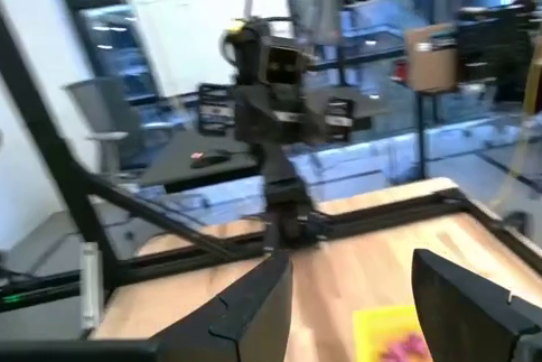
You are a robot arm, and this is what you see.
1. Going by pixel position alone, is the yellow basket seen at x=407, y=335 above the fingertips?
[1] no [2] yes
1
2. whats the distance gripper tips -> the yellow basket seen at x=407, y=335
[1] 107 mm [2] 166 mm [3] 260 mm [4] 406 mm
4
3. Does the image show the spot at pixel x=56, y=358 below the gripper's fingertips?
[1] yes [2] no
1
